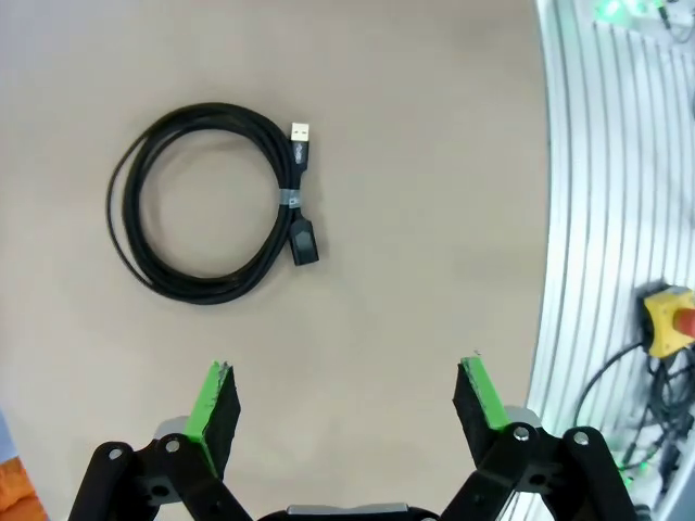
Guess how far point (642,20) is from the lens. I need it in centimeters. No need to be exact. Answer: 35 centimeters
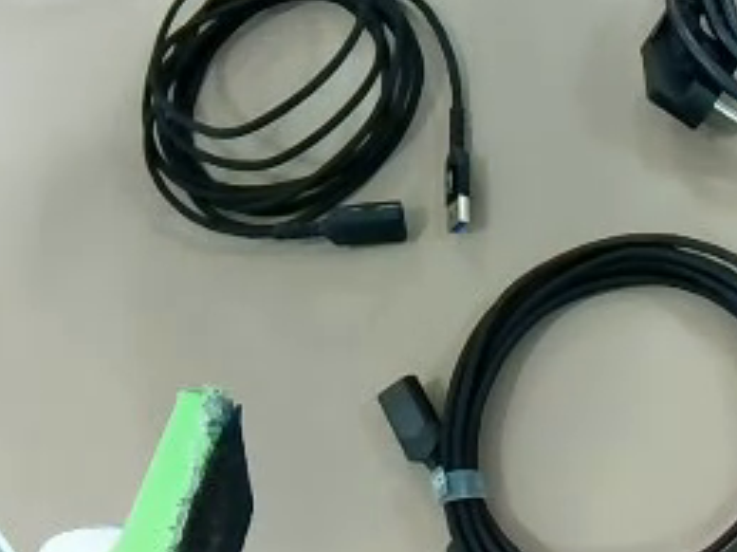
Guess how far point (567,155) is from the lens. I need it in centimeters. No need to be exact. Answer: 42 centimeters
